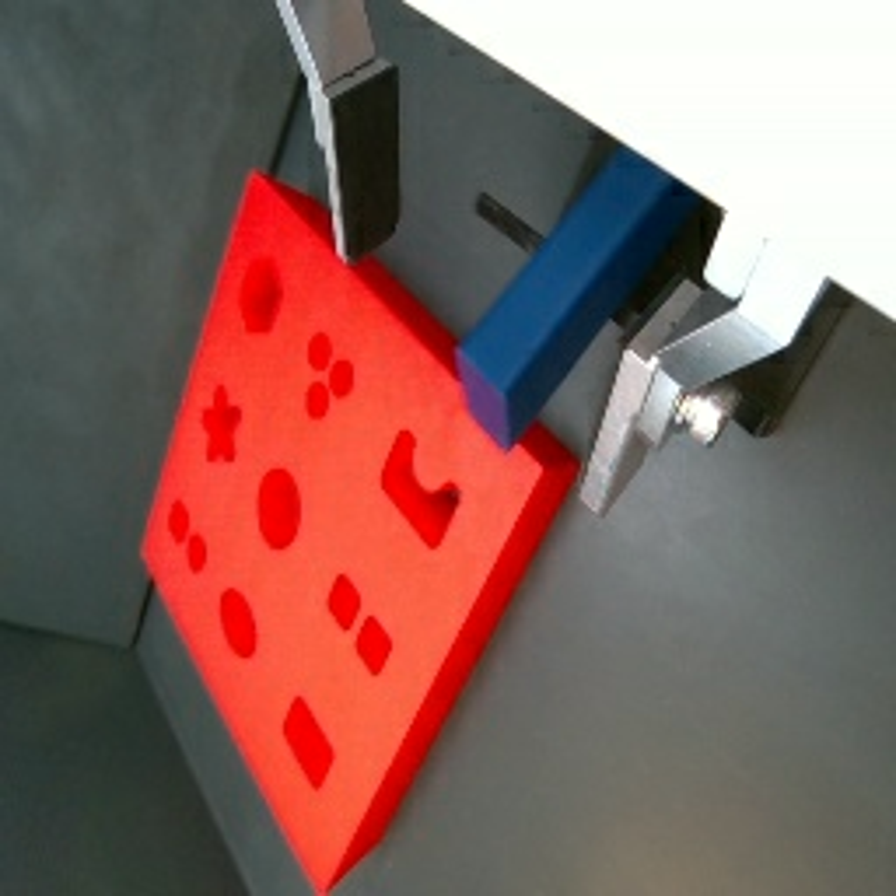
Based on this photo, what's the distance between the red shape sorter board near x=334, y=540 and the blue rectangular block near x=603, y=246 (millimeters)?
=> 185 millimetres.
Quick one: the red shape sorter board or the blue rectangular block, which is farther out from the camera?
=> The red shape sorter board.
